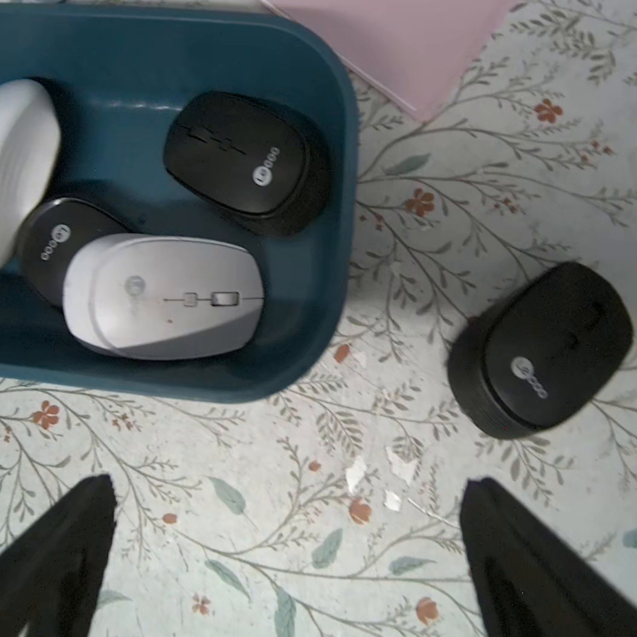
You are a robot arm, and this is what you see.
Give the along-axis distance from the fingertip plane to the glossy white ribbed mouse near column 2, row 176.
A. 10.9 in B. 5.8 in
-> B. 5.8 in
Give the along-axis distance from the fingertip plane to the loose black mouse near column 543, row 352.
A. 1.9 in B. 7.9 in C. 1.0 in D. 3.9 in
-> D. 3.9 in
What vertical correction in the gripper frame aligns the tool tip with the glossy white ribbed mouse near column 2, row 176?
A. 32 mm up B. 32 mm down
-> A. 32 mm up
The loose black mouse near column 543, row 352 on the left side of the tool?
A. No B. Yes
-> A. No
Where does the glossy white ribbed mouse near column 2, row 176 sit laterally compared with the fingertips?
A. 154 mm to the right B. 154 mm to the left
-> B. 154 mm to the left
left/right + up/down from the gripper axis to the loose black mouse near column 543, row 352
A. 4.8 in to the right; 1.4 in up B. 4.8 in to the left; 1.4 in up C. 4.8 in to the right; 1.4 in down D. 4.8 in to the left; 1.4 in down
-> C. 4.8 in to the right; 1.4 in down
